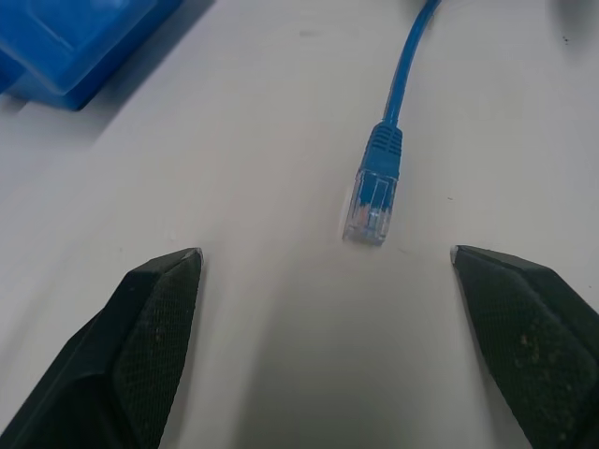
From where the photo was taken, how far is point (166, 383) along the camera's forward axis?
0.073 m

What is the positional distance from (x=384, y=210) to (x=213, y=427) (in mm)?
72

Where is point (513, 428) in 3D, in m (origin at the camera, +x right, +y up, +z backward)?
(0.048, -0.046, -0.083)

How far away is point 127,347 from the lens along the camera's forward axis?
0.197ft

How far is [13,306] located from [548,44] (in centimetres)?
21.8

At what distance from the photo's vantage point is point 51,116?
160 millimetres

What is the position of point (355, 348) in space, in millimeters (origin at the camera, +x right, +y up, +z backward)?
(14, -32, -96)

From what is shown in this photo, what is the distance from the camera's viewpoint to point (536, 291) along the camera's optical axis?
0.221ft

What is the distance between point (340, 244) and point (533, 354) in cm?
5.7

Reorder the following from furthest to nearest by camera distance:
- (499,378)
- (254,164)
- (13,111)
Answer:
(13,111) → (254,164) → (499,378)

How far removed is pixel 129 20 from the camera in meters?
0.140

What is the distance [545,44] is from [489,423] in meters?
0.148

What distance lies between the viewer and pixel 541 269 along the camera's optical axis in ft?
0.241

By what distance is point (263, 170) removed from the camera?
128 millimetres

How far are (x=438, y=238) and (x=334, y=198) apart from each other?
0.034 meters

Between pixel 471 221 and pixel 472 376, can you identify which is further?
pixel 471 221

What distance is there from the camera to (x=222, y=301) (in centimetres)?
10.5

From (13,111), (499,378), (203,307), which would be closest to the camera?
(499,378)

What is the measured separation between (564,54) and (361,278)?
0.418 feet

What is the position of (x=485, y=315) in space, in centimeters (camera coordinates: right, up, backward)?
(4.4, -2.1, -8.6)

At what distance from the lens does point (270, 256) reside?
0.364ft

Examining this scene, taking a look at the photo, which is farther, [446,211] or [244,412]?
[446,211]

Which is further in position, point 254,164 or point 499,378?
point 254,164
